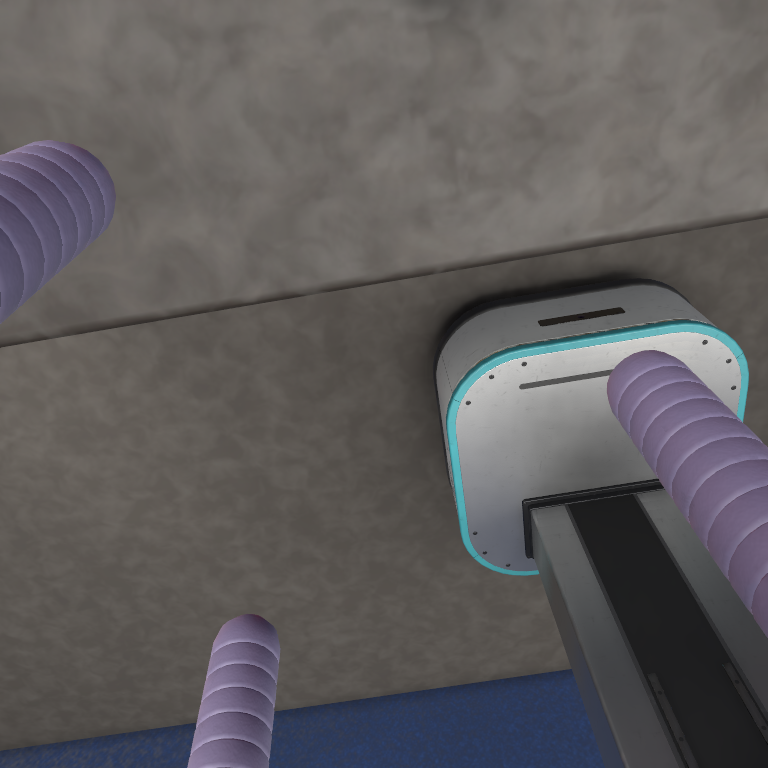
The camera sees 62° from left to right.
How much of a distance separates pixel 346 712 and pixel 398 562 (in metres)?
0.556

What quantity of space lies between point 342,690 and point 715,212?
1719mm

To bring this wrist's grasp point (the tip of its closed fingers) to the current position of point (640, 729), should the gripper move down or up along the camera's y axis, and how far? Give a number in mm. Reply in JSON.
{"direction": "down", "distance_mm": 410}

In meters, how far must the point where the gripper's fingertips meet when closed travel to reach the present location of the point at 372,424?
1.219

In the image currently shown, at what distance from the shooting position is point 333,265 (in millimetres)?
428

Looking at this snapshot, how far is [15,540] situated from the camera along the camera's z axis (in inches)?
57.88

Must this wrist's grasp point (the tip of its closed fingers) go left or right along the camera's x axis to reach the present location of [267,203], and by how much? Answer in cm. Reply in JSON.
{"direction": "left", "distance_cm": 6.2}

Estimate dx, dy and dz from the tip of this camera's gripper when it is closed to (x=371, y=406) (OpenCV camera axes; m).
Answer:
(-0.014, 0.039, 1.194)

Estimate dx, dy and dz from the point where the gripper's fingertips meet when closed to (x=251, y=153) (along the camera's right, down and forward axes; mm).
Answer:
(-69, -149, 250)

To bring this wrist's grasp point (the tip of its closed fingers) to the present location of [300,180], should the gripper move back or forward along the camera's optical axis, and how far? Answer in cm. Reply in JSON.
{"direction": "forward", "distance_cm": 26.0}

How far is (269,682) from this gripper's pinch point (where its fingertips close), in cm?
6.4

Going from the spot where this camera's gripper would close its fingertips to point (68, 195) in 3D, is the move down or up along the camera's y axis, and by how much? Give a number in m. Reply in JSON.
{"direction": "up", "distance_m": 0.035}

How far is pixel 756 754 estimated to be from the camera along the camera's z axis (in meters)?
0.731

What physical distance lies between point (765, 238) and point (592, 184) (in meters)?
0.980

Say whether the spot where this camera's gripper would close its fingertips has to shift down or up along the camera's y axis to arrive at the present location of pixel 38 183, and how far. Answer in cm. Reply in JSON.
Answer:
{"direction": "up", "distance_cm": 3.5}

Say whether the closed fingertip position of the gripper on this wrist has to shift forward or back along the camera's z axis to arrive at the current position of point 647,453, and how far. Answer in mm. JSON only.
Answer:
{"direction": "back", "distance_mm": 26}

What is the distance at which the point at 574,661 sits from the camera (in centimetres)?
94.7

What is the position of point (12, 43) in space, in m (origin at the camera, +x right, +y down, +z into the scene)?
(-0.206, -0.189, 0.356)

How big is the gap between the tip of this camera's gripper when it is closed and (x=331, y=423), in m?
1.217

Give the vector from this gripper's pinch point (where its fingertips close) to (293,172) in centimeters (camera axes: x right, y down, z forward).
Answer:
(-4.4, -13.9, 25.7)
